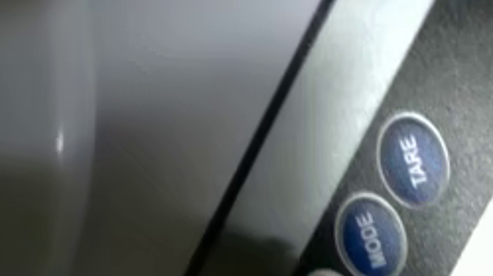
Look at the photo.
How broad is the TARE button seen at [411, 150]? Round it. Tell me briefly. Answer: The width of the TARE button seen at [411, 150] is 0.01 m.
